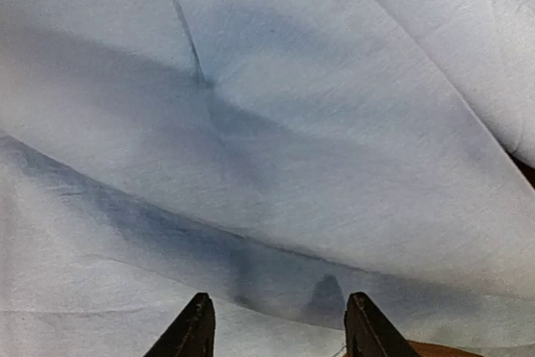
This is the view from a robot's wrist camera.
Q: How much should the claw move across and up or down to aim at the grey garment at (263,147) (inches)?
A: 0.3 inches to the left and 0.9 inches up
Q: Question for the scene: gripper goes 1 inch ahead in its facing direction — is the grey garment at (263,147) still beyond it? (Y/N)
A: Y
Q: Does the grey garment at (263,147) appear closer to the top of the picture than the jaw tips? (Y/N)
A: Y
